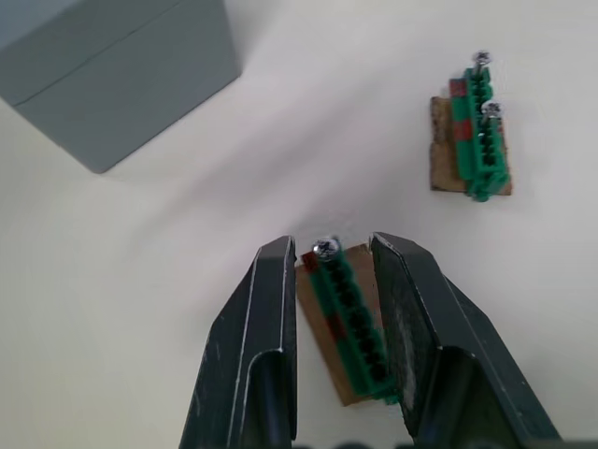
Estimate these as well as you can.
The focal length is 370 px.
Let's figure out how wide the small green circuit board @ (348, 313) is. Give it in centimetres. 1.3 cm
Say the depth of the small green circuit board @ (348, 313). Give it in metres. 0.101 m
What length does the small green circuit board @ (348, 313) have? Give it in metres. 0.045 m
